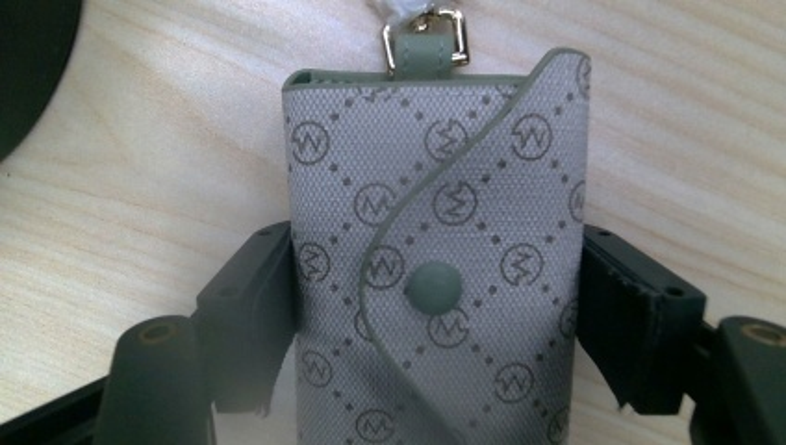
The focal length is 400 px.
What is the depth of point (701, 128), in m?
0.098
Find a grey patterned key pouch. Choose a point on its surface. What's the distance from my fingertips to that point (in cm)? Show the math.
Where the fingertips would meet: at (424, 245), depth: about 11.2 cm
Grey patterned key pouch: at (436, 279), depth: about 7.6 cm
Forward = object depth - fingertip depth = 7.6 - 11.2 = -3.6 cm
Right of the fingertips: about -0.1 cm
Down from the fingertips: about 0.4 cm
Distance = sqrt(forward^2 + right^2 + down^2) = sqrt((-3.6)^2 + (-0.1)^2 + 0.4^2) = 3.6 cm
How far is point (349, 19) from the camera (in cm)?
9.5
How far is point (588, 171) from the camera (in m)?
0.101
